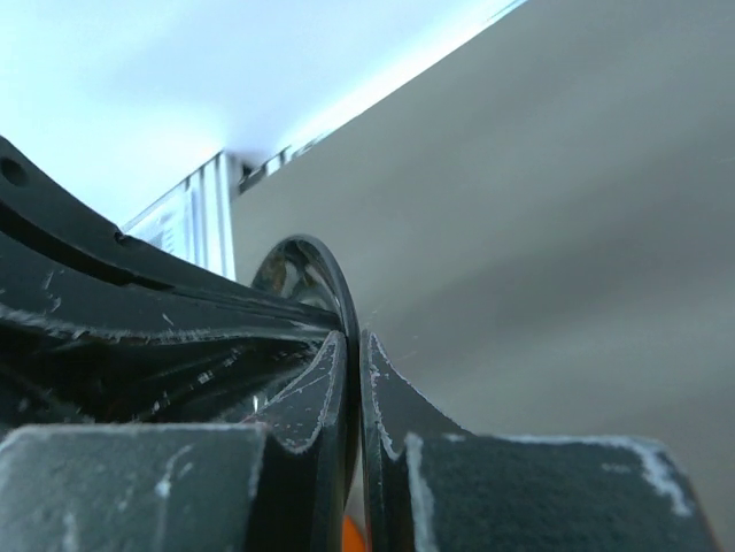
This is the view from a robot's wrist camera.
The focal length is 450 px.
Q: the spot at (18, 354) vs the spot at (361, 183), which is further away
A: The spot at (361, 183)
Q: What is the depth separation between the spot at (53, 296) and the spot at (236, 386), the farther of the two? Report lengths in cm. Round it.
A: ~5 cm
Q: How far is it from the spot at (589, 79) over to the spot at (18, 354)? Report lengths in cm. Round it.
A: ~37 cm
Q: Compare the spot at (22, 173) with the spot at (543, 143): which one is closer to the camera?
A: The spot at (22, 173)
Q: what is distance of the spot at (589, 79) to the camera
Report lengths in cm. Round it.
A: ~33 cm
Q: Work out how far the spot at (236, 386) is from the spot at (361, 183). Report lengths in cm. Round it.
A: ~30 cm
